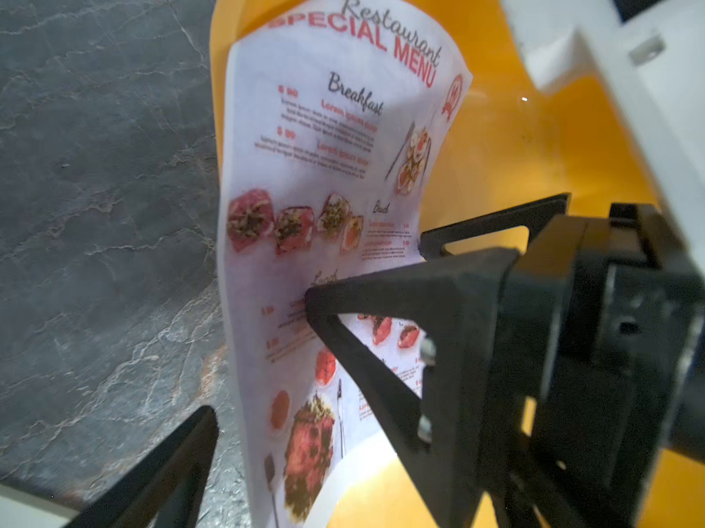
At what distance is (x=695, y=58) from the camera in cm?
6.9

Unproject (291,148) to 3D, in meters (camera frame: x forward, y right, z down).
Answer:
(0.107, -0.022, -0.040)

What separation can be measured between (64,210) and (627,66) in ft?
0.72

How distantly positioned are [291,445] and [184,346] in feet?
0.24

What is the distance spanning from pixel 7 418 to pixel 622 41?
0.852ft

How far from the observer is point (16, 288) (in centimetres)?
13.4

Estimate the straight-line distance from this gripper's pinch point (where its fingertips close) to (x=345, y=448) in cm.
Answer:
8.2

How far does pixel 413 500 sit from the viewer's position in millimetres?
187

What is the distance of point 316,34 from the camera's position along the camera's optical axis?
99mm

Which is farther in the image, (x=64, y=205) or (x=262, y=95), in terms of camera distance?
(x=64, y=205)

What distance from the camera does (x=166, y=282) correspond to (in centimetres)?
15.3

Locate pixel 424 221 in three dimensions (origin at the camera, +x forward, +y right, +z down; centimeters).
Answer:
(19.6, 4.8, -2.6)

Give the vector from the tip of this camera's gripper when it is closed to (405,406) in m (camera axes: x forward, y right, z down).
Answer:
(-0.003, 0.019, -0.007)

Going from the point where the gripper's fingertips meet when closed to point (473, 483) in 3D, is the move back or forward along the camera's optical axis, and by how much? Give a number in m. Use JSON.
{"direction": "back", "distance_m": 0.026}

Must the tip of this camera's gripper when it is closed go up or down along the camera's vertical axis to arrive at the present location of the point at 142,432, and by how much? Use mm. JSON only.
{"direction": "down", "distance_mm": 31}

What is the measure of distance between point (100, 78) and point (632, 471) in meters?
0.24

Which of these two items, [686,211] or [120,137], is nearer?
[686,211]

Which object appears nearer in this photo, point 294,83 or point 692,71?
point 692,71

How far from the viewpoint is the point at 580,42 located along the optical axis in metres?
0.08

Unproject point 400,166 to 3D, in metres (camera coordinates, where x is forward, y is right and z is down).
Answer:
(0.150, 0.024, -0.047)

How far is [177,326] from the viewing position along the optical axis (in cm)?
15.4

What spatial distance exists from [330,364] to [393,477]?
0.09 metres

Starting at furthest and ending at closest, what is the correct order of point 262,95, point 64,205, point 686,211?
point 64,205
point 262,95
point 686,211

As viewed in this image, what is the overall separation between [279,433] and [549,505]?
0.307 ft

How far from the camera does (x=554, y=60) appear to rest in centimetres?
8.4

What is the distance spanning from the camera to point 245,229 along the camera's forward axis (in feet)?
0.34

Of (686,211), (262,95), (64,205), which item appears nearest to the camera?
(686,211)
